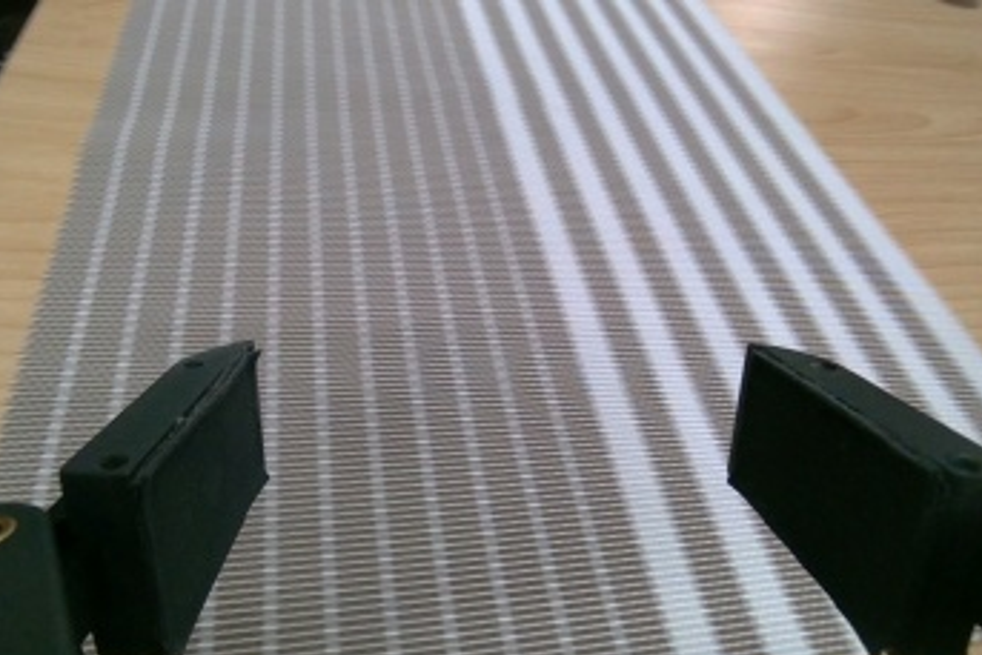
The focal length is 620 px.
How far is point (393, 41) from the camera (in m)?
0.278
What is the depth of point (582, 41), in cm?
30.5
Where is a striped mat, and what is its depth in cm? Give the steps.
Pixel: (439, 258)
Opposite edges: (30, 343), (974, 343)
Size in the image = 974 - 30 = 944 px
Real size ≈ 30.1 cm
Depth = focal length × real size / size in the image = 620 × 30.1 / 944 = 19.8 cm
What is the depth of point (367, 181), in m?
0.219
